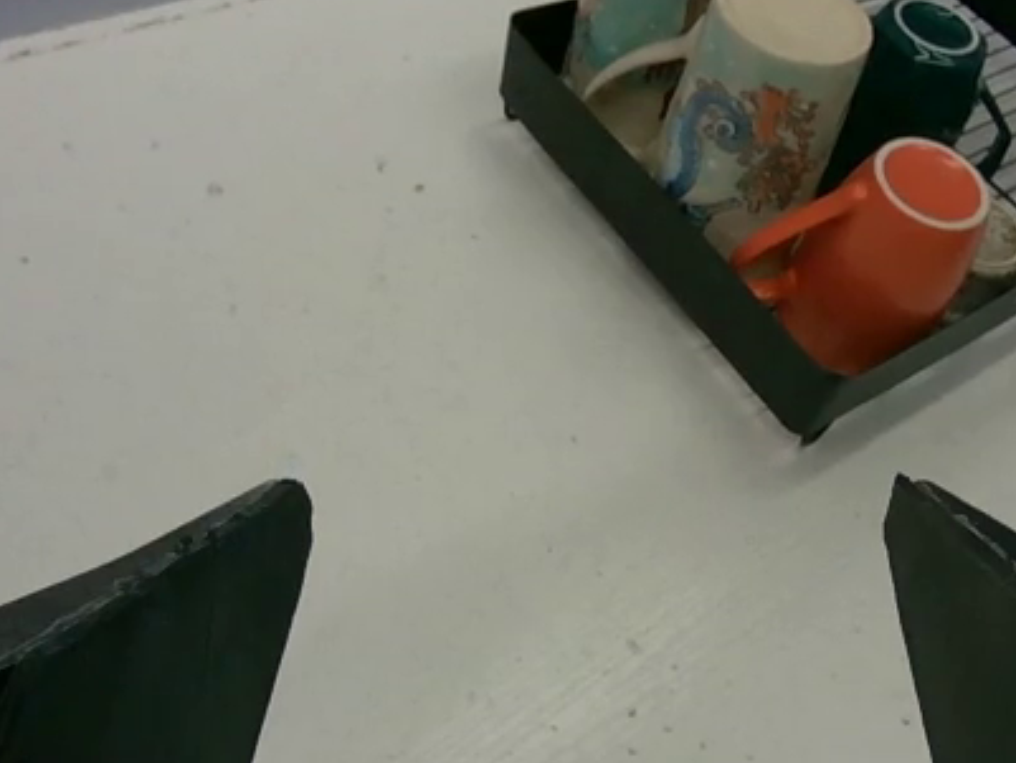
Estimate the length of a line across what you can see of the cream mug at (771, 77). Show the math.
Real span ≈ 12.4 cm
Edges: (657, 176), (857, 4)
Span in pixels = √((857 − 657)² + (176 − 4)²) = 264 px
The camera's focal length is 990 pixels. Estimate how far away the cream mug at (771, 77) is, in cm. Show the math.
Depth = focal length × real span ÷ span in pixels = 990 × 12.4 ÷ 264 = 46.5 cm
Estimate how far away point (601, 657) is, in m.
0.423
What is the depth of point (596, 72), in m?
0.536
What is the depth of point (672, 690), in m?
0.421
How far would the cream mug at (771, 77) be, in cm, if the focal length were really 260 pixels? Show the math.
Depth = focal length × real span ÷ span in pixels = 260 × 12.4 ÷ 264 = 12.2 cm
